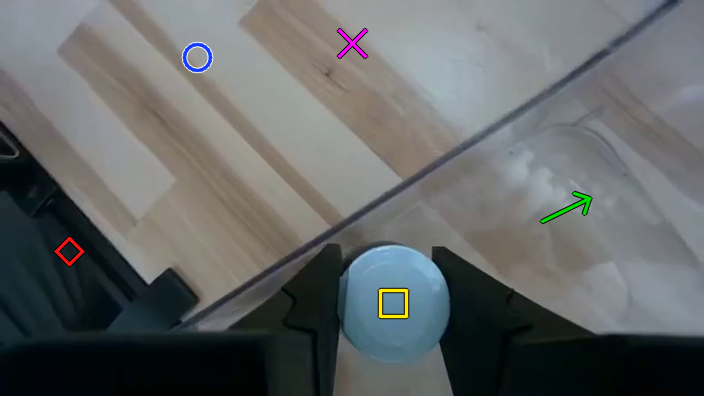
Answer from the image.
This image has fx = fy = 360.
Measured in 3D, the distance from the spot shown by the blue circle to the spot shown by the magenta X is 88 mm.
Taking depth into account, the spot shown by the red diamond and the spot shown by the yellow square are 213 mm apart.
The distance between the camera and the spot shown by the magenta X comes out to 190 mm.
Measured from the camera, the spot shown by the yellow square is 82 mm away.
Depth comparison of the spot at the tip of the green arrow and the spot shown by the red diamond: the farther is the spot shown by the red diamond.
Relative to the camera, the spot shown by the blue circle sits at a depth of 200 mm.
